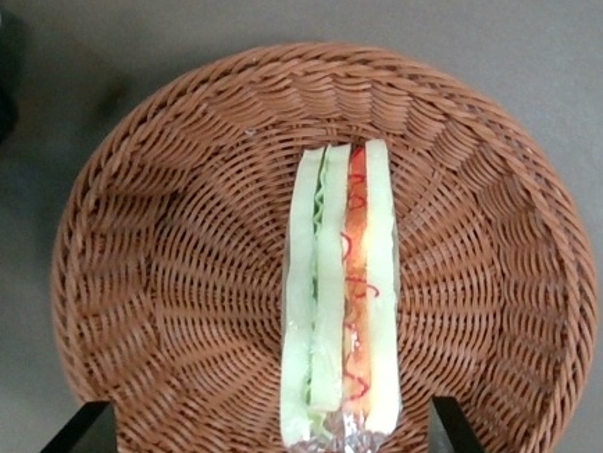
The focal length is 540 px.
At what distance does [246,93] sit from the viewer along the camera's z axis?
0.28 m

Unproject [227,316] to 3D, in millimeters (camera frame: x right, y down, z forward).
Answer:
(-46, 56, 339)

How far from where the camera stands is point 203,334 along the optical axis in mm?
346

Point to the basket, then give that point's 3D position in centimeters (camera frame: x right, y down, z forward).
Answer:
[147, 281], at (-9.5, 3.4, 34.5)

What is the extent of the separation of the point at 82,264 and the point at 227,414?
0.445ft

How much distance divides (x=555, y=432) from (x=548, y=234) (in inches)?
4.36

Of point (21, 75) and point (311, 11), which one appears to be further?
point (21, 75)

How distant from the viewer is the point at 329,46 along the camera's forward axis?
0.835 feet

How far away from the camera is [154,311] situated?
1.143 ft

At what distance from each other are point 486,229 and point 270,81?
0.15 m

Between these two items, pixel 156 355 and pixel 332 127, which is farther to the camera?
pixel 156 355

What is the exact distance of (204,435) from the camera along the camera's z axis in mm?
351

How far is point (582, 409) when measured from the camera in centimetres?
33.5

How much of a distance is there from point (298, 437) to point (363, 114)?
0.17 m

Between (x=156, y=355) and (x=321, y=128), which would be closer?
(x=321, y=128)

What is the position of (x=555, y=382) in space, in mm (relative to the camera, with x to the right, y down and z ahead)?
(136, 84, 278)

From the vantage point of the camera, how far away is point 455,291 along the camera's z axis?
0.31m

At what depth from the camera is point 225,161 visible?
0.32 m
